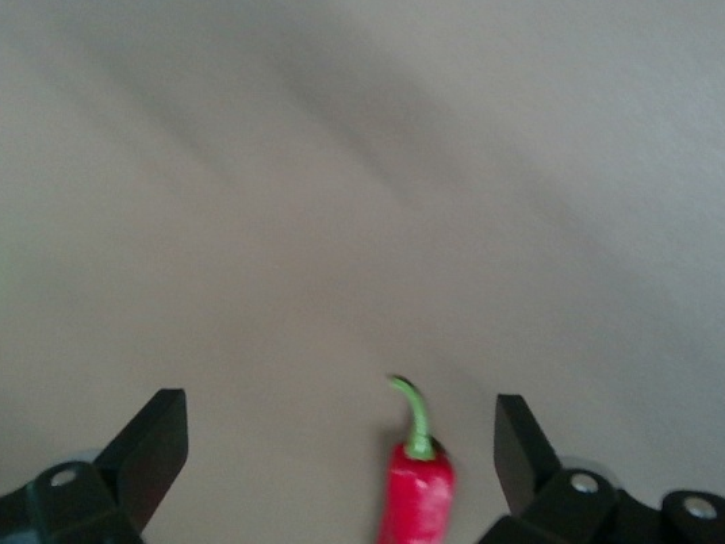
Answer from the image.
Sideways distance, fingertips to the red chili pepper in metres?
Roughly 0.035 metres to the right.

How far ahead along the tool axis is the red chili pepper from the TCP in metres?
Roughly 0.139 metres ahead of the tips.

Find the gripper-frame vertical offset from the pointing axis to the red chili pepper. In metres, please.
About 0.113 metres down.

